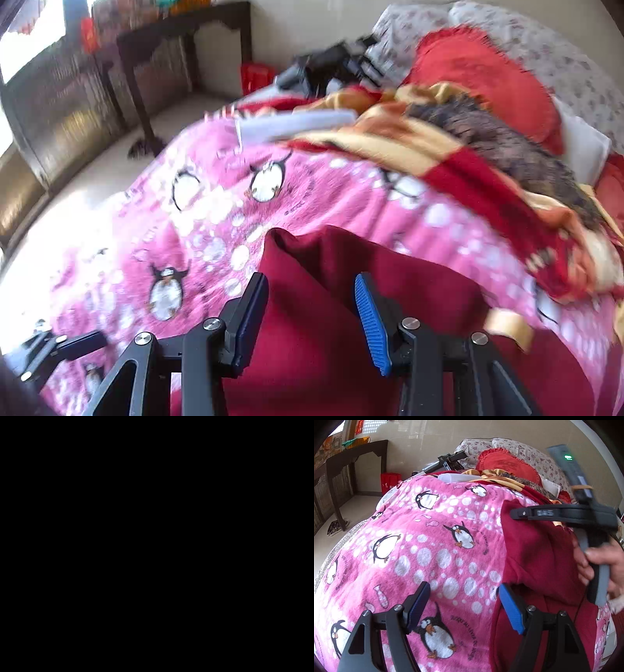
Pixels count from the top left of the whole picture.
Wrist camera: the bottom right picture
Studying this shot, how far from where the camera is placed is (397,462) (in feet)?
2.982

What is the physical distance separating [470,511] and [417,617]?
7.43 inches

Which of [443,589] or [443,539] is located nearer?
[443,589]

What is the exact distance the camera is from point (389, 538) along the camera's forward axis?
5.54 inches

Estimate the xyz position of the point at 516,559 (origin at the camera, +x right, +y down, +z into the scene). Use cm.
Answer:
(7.0, 0.9, 14.8)

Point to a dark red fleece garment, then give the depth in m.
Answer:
(537, 556), 0.152 m

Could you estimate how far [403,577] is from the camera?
0.114 m

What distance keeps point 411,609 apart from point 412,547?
81 millimetres

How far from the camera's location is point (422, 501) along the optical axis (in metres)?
0.221

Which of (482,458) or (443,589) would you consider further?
(482,458)

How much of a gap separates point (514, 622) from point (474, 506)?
0.651ft

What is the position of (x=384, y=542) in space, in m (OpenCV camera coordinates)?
(-0.109, -0.014, 0.137)

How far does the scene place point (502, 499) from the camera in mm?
234

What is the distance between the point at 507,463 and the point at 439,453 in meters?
0.743

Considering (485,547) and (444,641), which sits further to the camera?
(485,547)

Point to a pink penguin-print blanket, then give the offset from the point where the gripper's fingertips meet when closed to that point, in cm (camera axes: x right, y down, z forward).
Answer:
(430, 546), offset (-4.1, -4.3, 1.2)

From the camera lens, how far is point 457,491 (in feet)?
0.757

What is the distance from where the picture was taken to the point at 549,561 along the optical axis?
0.150 metres

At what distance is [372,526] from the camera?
0.541 feet
